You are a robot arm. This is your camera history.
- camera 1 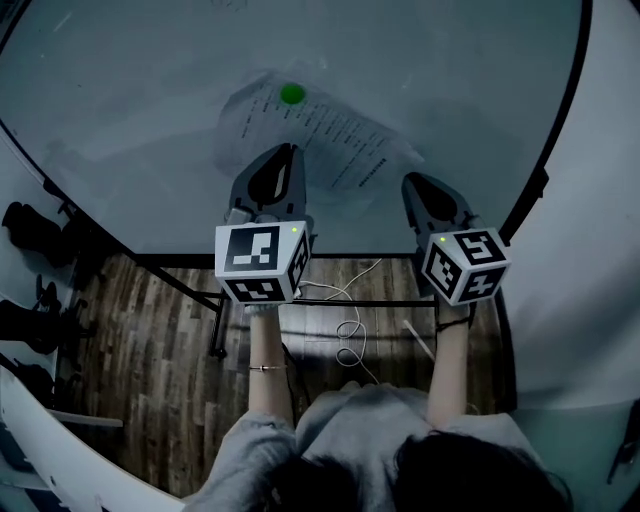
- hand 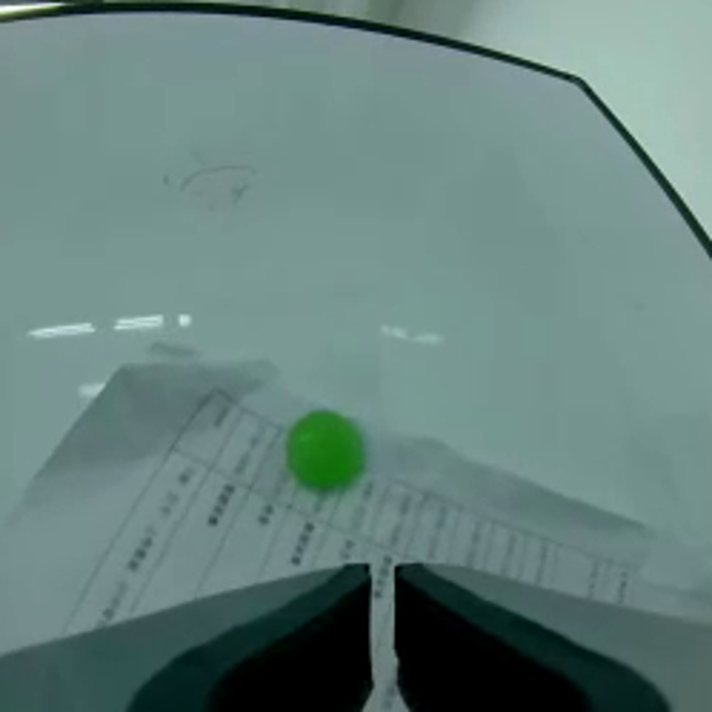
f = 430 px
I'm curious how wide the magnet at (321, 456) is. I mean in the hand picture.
0.030 meters
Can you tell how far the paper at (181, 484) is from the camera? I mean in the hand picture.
0.146 meters
